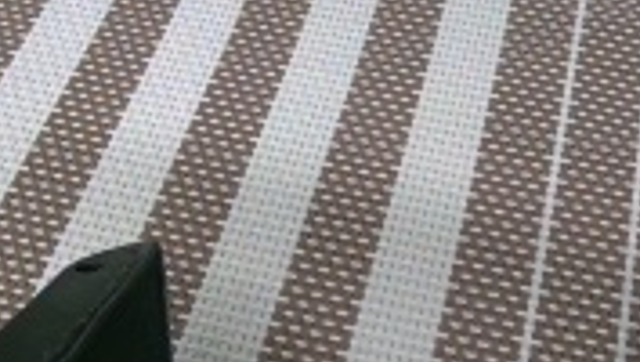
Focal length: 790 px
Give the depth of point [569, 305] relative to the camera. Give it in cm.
10.8 centimetres
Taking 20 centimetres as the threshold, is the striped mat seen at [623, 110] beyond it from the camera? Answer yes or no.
no
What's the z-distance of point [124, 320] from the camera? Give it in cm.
7.9 centimetres
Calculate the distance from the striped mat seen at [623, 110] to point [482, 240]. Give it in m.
0.035 metres
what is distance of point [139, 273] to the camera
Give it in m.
0.083 metres
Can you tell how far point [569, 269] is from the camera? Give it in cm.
11.1 centimetres
